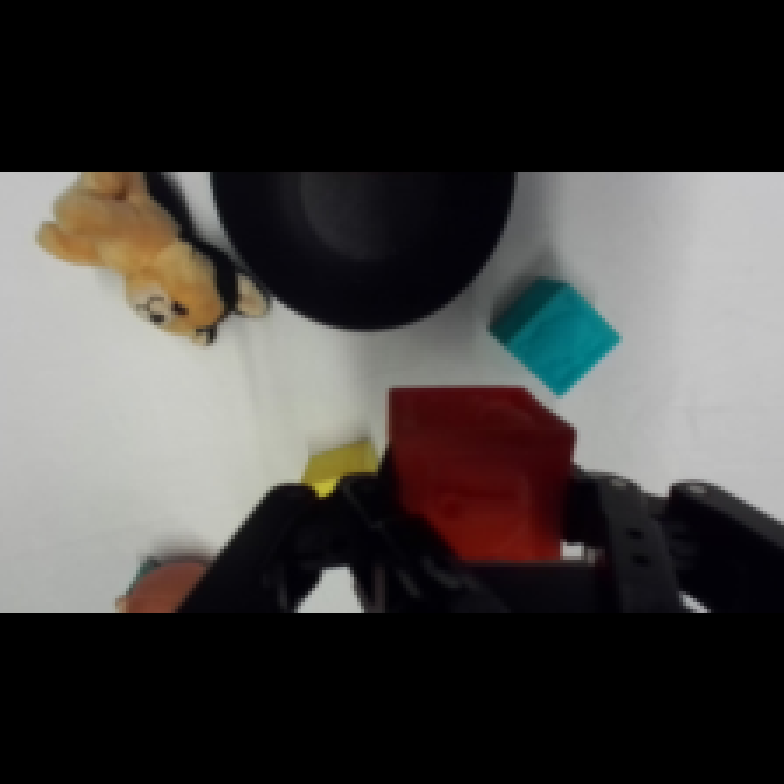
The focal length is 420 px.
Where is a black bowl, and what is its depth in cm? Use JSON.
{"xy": [365, 243], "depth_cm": 31.1}
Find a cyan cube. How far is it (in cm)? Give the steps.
Position in the image: (554, 334)
Endpoints: (523, 360), (582, 301)
Span in the image = √((582 − 523)² + (360 − 301)²) = 83 px
Real span ≈ 5.3 cm
Distance = focal length × real span / span in the image = 420 × 5.3 / 83 = 26.8 cm
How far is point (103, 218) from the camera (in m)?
0.243
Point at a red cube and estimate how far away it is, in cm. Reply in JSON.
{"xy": [477, 474], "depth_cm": 12.4}
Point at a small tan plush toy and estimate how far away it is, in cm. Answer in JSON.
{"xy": [148, 264], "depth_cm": 26.9}
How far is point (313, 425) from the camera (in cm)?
36.3
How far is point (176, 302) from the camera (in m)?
0.272
